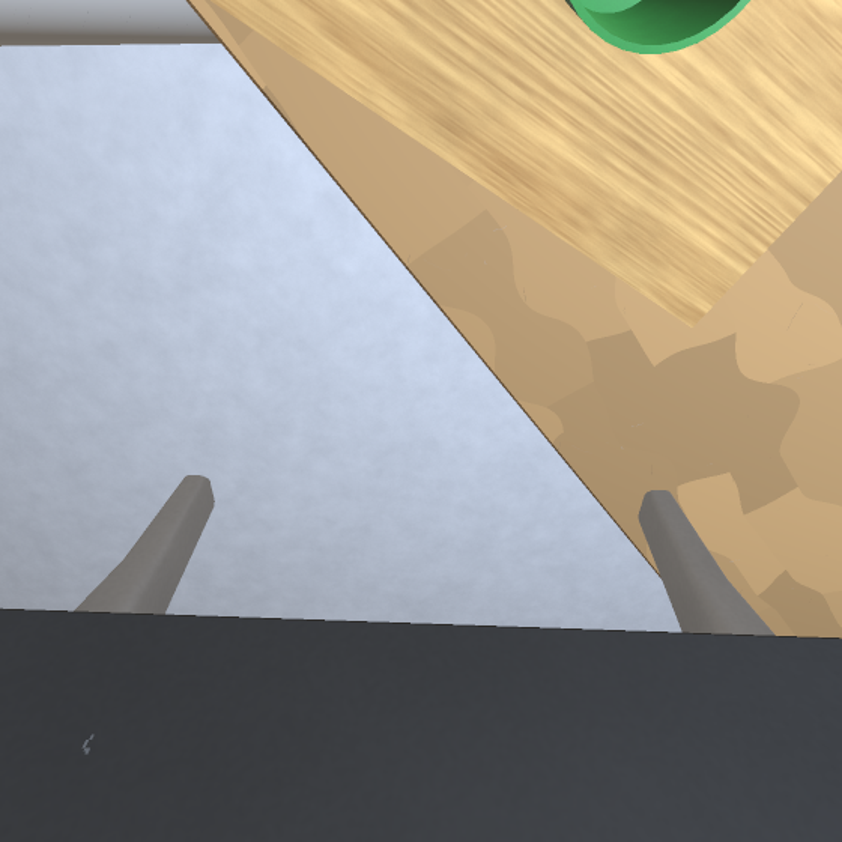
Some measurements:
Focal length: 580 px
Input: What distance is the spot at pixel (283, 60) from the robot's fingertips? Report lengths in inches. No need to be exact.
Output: 11 inches
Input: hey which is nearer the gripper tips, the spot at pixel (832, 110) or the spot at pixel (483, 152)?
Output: the spot at pixel (483, 152)
